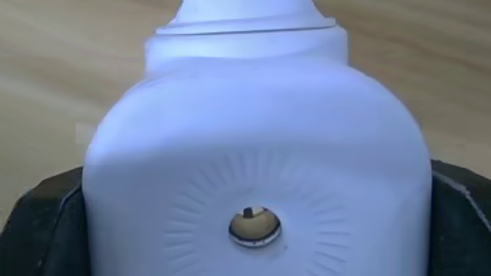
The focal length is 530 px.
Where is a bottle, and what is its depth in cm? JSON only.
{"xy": [257, 175], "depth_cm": 8.1}
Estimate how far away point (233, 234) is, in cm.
8.7
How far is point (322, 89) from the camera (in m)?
0.080
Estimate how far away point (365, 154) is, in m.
0.080
